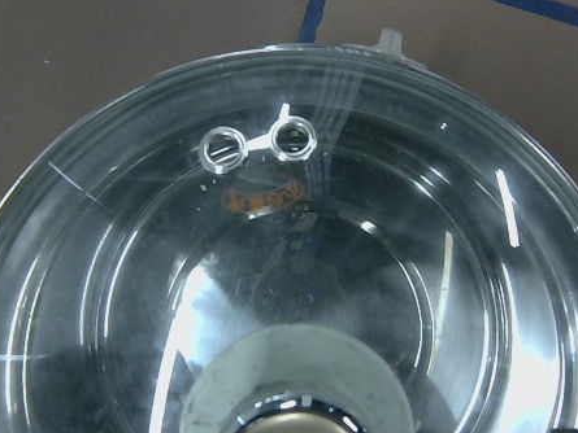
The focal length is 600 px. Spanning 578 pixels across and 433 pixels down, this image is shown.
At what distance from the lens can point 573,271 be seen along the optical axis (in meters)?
0.20

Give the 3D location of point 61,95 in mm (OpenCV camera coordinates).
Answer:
(-126, -68, 343)

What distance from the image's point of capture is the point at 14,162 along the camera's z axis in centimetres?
34.5

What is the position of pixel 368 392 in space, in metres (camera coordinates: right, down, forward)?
(0.021, 0.047, 0.160)

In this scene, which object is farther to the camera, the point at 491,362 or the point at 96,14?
the point at 96,14

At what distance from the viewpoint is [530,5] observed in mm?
330

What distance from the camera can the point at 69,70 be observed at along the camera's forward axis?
1.122ft

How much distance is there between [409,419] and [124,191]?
12.1cm

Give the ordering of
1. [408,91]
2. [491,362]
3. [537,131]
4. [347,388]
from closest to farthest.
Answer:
[347,388] < [408,91] < [491,362] < [537,131]

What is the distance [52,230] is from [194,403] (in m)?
0.08

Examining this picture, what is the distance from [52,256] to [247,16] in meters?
0.19

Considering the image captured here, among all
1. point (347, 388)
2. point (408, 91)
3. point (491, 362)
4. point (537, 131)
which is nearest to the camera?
point (347, 388)

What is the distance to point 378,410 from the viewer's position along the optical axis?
159mm

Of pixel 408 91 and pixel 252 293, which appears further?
pixel 252 293

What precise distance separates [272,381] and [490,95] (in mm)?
239

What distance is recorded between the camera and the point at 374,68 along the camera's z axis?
195 millimetres

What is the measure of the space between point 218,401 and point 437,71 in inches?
9.38

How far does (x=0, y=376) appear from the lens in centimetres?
20.5

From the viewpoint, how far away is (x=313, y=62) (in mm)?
197

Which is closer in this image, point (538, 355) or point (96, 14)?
point (538, 355)

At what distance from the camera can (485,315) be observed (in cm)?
22.0

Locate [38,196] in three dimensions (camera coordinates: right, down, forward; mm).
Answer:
(-81, -6, 199)

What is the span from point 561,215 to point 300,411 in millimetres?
112
